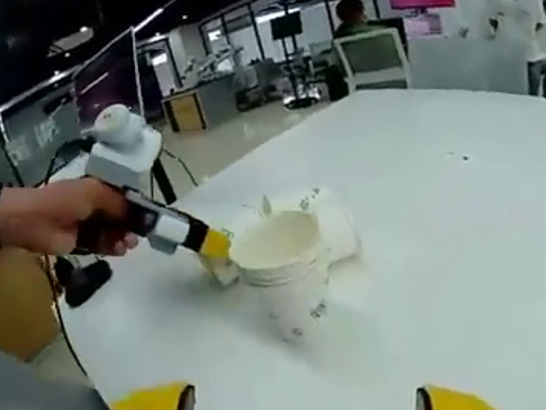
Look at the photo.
What's the z-distance of the surface at (180,46) from the camera in cm?

The surface at (180,46) lies at roughly 539.4 cm from the camera.

How much distance separates the camera from the surface at (497,69) in cm?

Judging by eye, the surface at (497,69) is 81.3 cm from the camera.

From the camera, how far is the surface at (292,5) in cm?

The camera depth at the surface at (292,5) is 471.6 cm.

